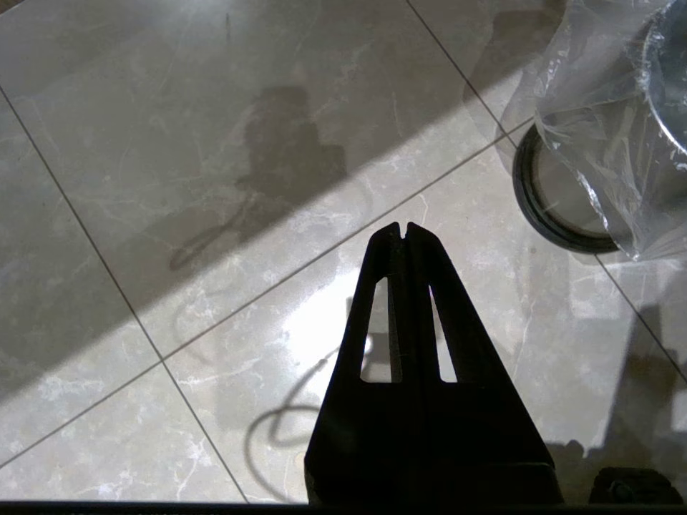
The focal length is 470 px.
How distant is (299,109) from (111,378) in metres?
0.506

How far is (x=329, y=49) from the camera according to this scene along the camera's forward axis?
0.771 metres

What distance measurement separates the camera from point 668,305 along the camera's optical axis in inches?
26.75

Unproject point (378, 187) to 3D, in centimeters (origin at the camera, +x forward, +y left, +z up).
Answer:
(73.2, -5.7, 11.0)

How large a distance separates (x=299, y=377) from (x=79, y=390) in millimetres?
331

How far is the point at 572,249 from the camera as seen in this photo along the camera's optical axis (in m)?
0.697

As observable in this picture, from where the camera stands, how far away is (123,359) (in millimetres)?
706

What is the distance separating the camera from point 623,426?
659 mm

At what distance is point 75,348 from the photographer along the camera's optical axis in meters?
0.713

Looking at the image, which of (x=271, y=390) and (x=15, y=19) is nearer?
(x=271, y=390)

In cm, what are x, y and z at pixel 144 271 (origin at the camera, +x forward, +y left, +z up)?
(72.2, 30.3, -2.2)

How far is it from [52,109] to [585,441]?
38.60 inches

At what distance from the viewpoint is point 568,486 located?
25.55 inches

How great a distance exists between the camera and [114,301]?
2.355 ft

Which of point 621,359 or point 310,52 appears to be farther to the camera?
point 310,52

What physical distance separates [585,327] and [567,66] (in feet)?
1.302

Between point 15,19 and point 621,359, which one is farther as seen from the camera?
point 15,19

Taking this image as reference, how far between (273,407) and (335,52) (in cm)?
57.4

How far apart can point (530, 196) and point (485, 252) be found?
4.35 inches

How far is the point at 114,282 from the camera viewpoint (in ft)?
2.368

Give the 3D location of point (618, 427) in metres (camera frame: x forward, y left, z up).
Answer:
(0.660, -0.408, -0.252)
